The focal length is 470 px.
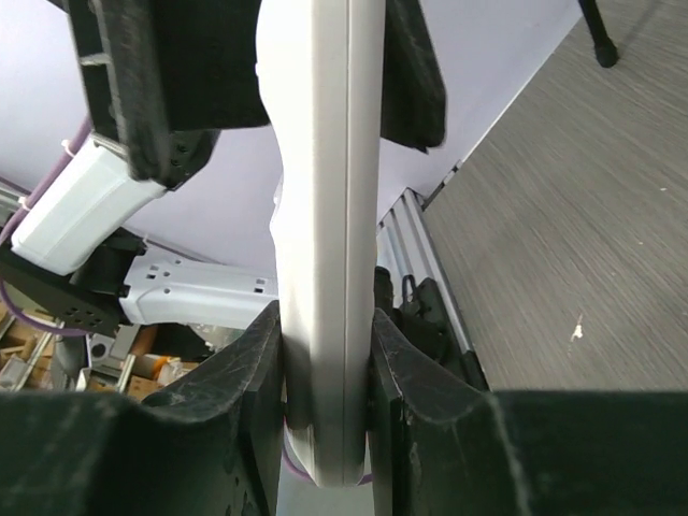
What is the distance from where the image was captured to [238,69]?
0.521 feet

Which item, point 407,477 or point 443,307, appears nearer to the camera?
point 407,477

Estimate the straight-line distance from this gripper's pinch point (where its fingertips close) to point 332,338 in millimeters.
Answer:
50

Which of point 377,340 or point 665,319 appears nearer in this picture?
point 377,340

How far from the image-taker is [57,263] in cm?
38.7

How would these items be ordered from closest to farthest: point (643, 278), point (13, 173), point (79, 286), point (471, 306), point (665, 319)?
point (665, 319)
point (643, 278)
point (79, 286)
point (471, 306)
point (13, 173)

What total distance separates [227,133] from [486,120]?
365mm

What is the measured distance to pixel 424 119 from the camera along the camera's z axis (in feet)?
0.342

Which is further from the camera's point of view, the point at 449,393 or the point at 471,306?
the point at 471,306

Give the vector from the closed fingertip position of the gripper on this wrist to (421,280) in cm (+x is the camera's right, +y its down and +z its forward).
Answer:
(10.6, 1.1, 45.4)

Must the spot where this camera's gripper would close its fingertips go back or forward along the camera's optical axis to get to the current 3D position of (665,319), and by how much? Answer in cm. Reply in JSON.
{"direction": "forward", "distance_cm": 17.0}

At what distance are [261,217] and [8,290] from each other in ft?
1.251

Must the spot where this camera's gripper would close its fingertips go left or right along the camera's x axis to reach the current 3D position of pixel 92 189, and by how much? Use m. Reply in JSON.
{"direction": "left", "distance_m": 0.172}

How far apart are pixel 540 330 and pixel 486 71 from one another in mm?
389

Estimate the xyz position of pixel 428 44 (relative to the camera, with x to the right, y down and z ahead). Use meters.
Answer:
(0.020, -0.049, 0.108)

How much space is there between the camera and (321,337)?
9.9 centimetres

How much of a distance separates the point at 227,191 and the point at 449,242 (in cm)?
35.2

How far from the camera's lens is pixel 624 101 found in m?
0.429

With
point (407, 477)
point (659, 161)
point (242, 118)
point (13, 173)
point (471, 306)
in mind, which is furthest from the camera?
point (13, 173)

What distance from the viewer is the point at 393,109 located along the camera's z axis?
0.366ft

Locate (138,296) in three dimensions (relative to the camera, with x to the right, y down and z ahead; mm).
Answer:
(-192, 36, 428)

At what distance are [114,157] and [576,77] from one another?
465 mm

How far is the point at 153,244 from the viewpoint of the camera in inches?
30.65

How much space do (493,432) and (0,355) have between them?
3880mm

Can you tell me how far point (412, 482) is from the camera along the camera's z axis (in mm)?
61

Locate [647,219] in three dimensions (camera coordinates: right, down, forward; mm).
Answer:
(236, -30, 362)

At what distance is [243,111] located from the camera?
16.4cm
